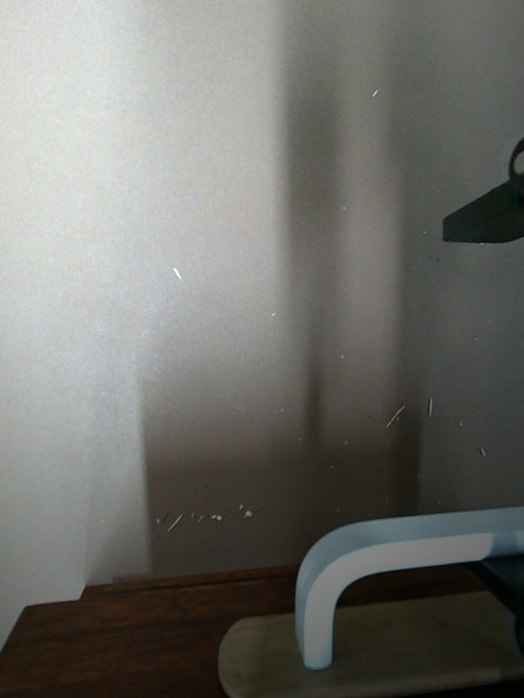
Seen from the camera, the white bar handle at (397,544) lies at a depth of 4.7in.
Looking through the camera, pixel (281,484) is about 11.0in away.
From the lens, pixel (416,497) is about 11.5in away.
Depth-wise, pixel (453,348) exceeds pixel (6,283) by 1.5in.
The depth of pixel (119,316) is 10.0in.
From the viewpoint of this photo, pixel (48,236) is 9.6in away.
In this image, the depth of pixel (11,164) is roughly 9.3in.
